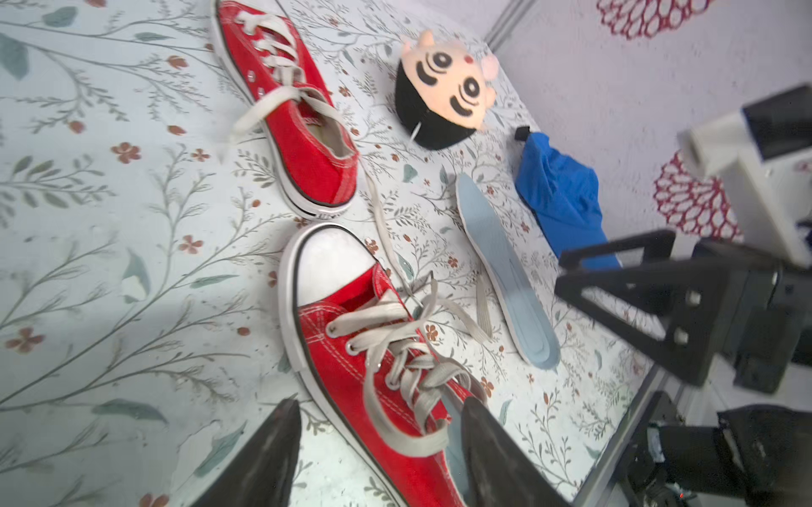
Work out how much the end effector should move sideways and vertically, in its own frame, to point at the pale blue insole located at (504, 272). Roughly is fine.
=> Right by 6 in / down by 3 in
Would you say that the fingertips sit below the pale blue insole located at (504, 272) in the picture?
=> Yes
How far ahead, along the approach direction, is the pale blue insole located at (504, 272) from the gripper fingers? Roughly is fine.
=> About 9 in
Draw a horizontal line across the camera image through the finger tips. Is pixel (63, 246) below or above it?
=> Above
